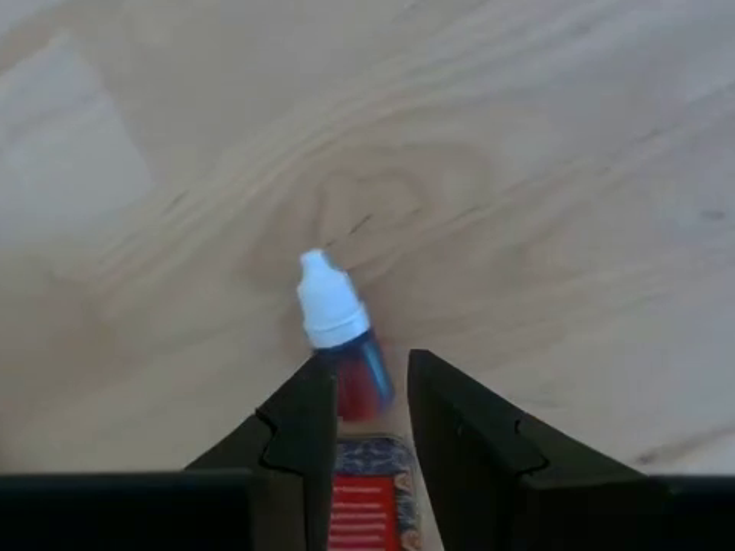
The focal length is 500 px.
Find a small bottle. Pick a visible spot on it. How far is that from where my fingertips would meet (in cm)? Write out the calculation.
Where the fingertips would meet: pixel (368, 367), depth ≈ 11.0 cm
Small bottle: pixel (337, 319), depth ≈ 14.1 cm
Forward = object depth − fingertip depth = 14.1 − 11.0 = 3.1 cm
Right of the fingertips ≈ -0.6 cm
Down from the fingertips ≈ -0.8 cm
Total distance = √(forward² + right² + down²) = √(3.1² + (-0.6)² + (-0.8)²) = 3.3 cm
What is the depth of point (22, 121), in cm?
14.7
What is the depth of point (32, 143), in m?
0.148
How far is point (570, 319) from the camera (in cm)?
14.6
